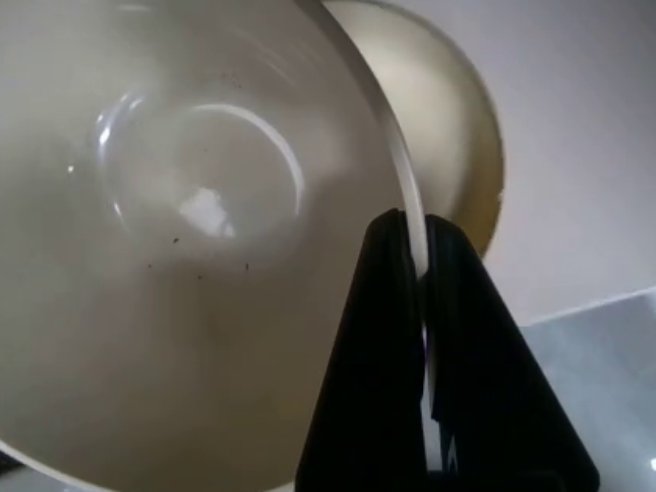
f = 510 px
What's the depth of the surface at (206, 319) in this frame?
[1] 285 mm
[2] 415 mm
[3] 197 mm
3
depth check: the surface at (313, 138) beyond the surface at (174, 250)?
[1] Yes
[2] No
2
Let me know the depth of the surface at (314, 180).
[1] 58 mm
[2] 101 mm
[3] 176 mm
3
